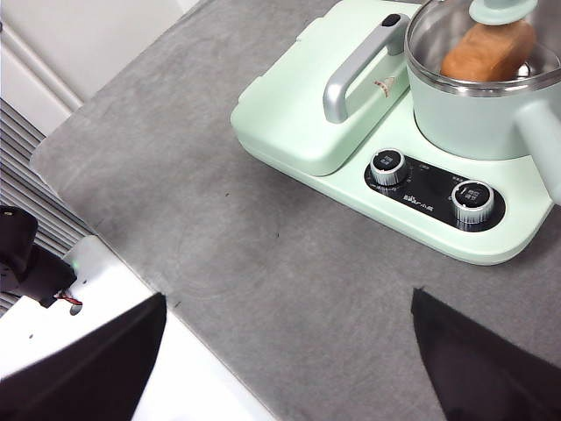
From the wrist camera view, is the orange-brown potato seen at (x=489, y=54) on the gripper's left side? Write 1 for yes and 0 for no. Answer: 0
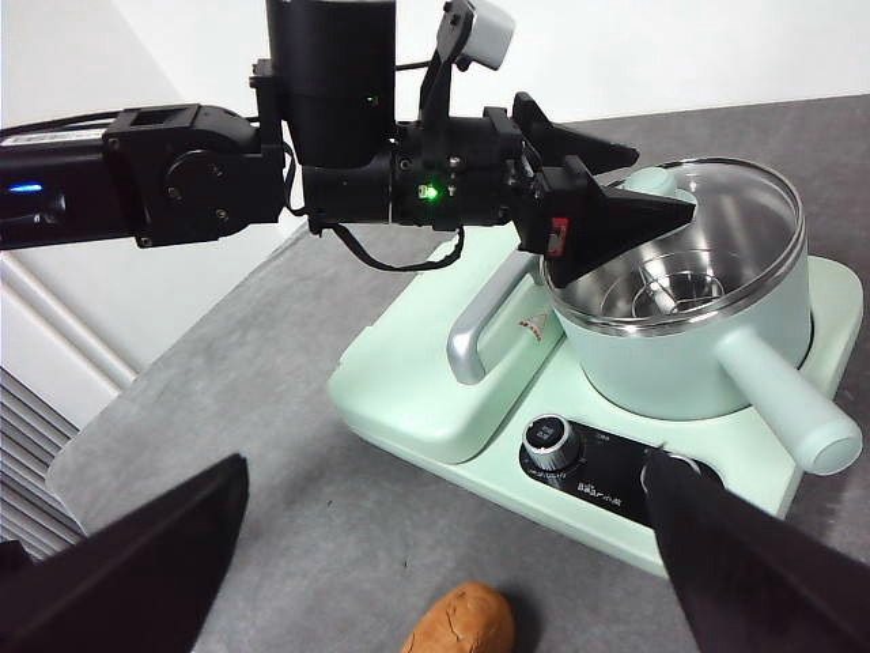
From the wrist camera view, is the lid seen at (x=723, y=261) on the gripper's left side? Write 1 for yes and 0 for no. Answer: 0
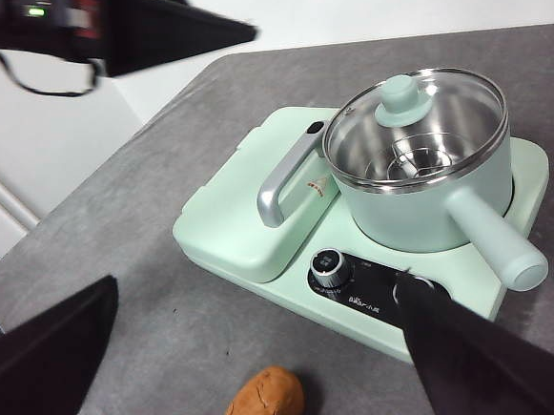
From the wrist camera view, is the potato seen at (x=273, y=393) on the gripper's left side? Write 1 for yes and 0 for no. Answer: 0
